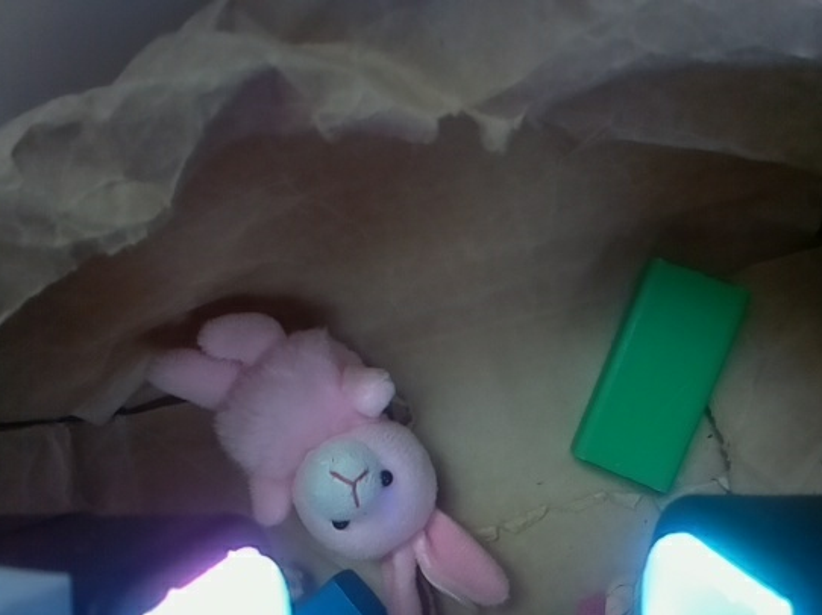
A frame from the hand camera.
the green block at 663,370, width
0.029 meters

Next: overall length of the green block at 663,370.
0.059 meters

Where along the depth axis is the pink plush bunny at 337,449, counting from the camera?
0.117 meters

